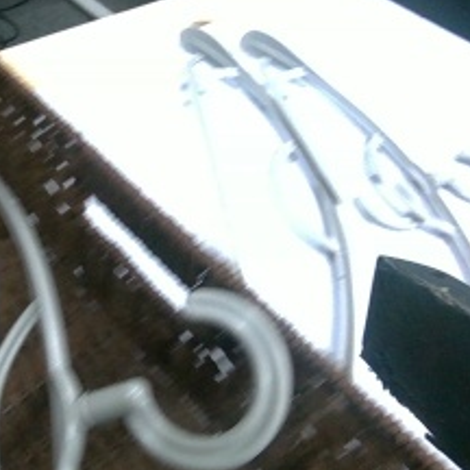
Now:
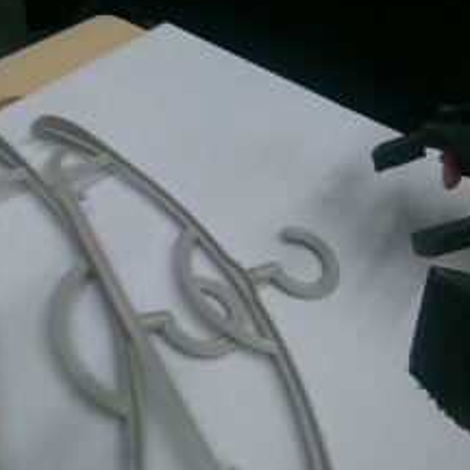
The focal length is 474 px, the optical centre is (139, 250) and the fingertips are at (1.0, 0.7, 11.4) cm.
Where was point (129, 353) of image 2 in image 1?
[336, 211]
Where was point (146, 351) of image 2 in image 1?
[348, 212]
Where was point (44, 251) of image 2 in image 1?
[257, 131]
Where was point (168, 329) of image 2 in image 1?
[361, 203]
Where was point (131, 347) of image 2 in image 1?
[337, 207]
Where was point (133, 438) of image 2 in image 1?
[342, 266]
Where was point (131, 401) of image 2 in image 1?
[339, 243]
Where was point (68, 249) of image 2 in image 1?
[277, 133]
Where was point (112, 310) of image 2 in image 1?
[317, 180]
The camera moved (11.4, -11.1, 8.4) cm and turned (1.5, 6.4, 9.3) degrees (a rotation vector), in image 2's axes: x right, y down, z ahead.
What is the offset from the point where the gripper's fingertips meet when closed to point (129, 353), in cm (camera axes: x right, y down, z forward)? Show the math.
Match in image 1: (336, 211)
Lens distortion: small
With the camera's turn undone = (336, 211) rotated by (-1.5, -6.4, -9.3) degrees = (269, 199)
Parallax in y = 199 - 353 = -154 px
Pixels from centre = 199 - 250 = -51 px
Depth = (focal length × move down - pixels from centre × move ahead) / parallax = (474 × (-11.1) - (-51) × 8.4) / (-154) = (-5261.4 - (-428.4)) / (-154) = -4833 / (-154) = 31.4 cm
Right of the camera = (x - centre x) × depth / focal length = (129 - 139) × 31.4 / 474 = -0.7 cm
Down from the camera = (y - centre y) × depth / focal length = (353 - 250) × 31.4 / 474 = 6.8 cm
Offset = (right, down, depth) - fingertips = (-0.7, 6.8, 31.4) - (1.0, 0.7, 11.4) = (-1.7, 6.1, 20.0) cm
Would closing now pinch that exact spot? no
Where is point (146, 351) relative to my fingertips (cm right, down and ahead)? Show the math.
Match in image 1: (348, 212)
Lens distortion: small
With the camera's turn undone = (348, 212) rotated by (-1.5, -6.4, -9.3) degrees = (280, 198)
Parallax in y = 198 - 351 = -153 px
Pixels from centre = 198 - 250 = -52 px
Depth = (focal length × move down - pixels from centre × move ahead) / parallax = (474 × (-11.1) - (-52) × 8.4) / (-153) = (-5261.4 - (-436.8)) / (-153) = -4824.6 / (-153) = 31.5 cm
Right of the camera = (x - centre x) × depth / focal length = (146 - 139) × 31.5 / 474 = 0.5 cm
Down from the camera = (y - centre y) × depth / focal length = (351 - 250) × 31.5 / 474 = 6.7 cm
Offset = (right, down, depth) - fingertips = (0.5, 6.7, 31.5) - (1.0, 0.7, 11.4) = (-0.5, 6.0, 20.1) cm
Would closing now pinch that exact spot? no
